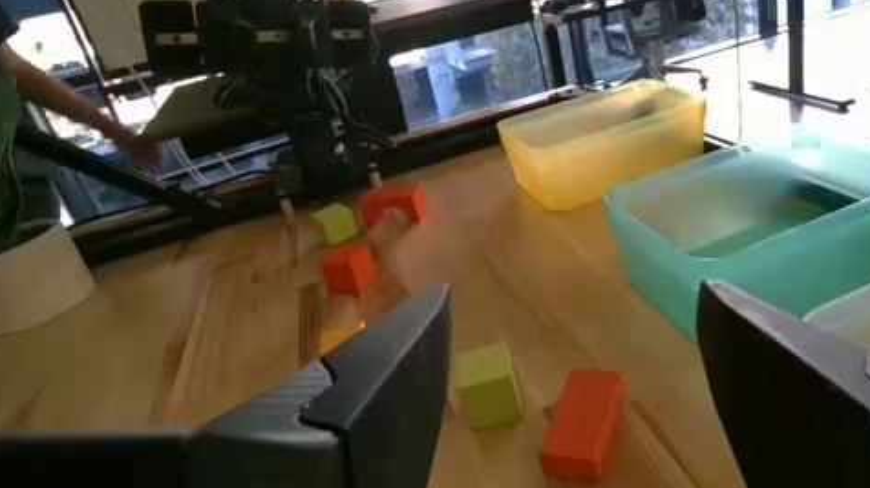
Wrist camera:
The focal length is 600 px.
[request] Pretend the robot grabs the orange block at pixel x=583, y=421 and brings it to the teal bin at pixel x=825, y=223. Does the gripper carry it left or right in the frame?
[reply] right
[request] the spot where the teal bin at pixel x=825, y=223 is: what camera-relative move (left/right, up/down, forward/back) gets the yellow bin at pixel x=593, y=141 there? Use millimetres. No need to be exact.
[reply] right: 106 millimetres, down: 67 millimetres, back: 203 millimetres
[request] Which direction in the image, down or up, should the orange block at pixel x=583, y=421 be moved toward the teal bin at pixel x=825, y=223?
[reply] up
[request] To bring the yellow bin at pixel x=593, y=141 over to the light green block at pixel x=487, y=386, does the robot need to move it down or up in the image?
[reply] down
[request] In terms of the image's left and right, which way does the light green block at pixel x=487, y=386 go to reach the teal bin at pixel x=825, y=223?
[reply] right
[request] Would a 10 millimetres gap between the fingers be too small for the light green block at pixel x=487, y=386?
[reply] yep
